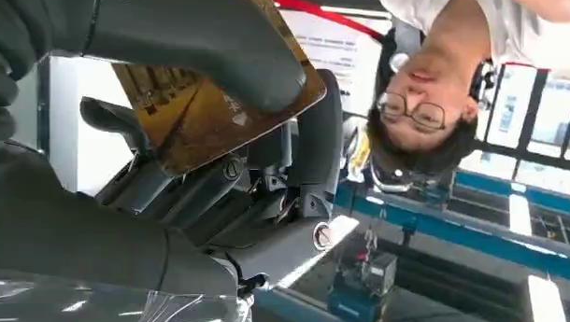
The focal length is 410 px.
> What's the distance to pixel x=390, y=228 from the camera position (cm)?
401.7 centimeters
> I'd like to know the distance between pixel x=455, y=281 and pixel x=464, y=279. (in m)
0.084 meters
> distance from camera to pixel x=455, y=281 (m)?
3.108 meters
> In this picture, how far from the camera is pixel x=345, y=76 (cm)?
640.4 centimeters
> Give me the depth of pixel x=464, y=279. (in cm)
312.6 centimeters
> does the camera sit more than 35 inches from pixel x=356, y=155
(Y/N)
Y
